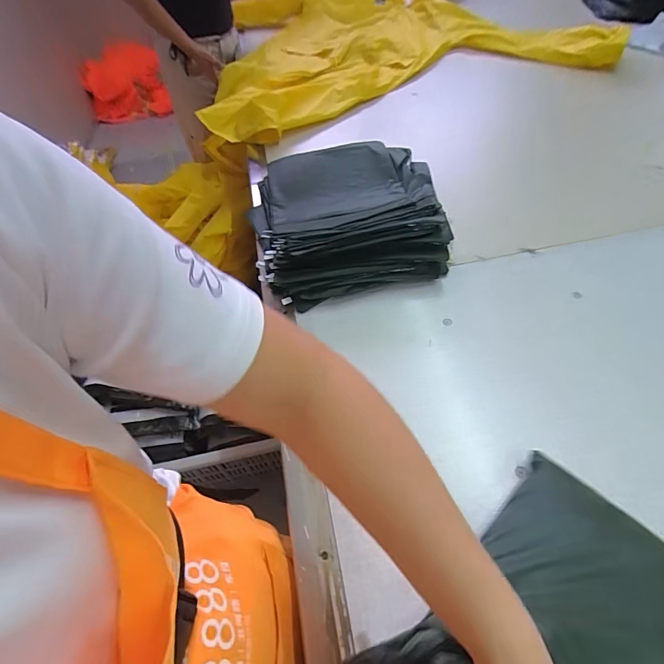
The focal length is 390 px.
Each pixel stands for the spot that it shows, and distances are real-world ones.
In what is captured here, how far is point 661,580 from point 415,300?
44.1 cm

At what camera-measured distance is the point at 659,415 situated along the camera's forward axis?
506 mm

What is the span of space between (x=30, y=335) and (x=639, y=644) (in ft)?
1.50

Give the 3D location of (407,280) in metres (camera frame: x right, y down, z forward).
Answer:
(0.128, -0.087, 0.663)

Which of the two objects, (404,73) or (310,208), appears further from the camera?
(404,73)

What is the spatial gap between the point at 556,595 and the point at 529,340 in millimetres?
360

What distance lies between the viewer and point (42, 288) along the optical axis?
154 millimetres

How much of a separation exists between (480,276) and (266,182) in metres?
0.49

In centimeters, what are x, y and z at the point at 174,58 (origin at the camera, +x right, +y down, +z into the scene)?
(-53.3, -92.8, 133.1)

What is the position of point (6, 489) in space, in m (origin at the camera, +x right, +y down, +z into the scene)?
(-0.120, 0.058, 0.144)

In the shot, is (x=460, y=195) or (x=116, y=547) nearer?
(x=116, y=547)

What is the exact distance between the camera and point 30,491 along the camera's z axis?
0.15 metres

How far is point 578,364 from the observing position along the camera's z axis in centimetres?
55.9

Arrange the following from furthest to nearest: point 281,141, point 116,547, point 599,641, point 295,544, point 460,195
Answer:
point 460,195 > point 281,141 > point 295,544 > point 599,641 > point 116,547

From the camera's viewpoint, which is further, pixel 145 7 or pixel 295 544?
pixel 145 7

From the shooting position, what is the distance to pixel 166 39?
126.5cm

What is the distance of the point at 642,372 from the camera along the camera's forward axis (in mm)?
534

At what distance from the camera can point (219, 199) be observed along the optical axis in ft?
4.20

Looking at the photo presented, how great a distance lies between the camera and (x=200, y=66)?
48.21 inches

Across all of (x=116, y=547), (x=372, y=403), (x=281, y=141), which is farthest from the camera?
(x=281, y=141)

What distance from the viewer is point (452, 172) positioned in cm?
108.8

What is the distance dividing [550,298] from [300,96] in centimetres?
79.0

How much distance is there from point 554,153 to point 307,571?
117.1cm
